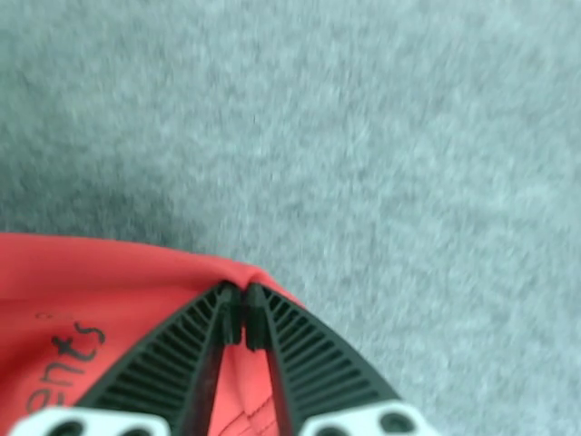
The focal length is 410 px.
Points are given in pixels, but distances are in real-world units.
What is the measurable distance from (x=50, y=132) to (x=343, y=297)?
193 mm

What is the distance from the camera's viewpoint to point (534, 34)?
28.8 centimetres

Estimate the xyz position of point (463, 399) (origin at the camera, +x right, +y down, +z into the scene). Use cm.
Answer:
(9.8, 10.2, 22.8)

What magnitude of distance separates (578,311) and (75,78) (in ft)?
1.083

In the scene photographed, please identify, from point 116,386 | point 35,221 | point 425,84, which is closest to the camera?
point 116,386

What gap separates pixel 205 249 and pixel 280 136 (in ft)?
0.268

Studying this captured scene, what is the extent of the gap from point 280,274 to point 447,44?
0.625ft

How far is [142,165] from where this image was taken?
239 mm

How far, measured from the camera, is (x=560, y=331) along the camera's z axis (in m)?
0.242

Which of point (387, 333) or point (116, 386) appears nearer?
point (116, 386)

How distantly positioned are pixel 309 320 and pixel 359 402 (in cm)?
3.0

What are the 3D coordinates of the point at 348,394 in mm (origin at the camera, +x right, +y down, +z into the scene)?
(13, 36, 83)

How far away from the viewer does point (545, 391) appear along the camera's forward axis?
0.765 feet

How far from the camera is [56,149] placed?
236mm

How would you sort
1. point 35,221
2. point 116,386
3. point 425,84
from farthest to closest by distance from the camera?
point 425,84 > point 35,221 > point 116,386

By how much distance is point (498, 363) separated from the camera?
0.768 ft

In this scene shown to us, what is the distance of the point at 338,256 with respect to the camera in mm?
239

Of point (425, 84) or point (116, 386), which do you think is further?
point (425, 84)

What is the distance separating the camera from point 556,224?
0.842 feet

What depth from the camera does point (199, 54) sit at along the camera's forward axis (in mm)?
258

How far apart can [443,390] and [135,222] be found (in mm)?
194

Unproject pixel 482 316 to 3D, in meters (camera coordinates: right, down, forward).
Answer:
(0.114, 0.059, 0.239)

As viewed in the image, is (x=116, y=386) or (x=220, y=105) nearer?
(x=116, y=386)
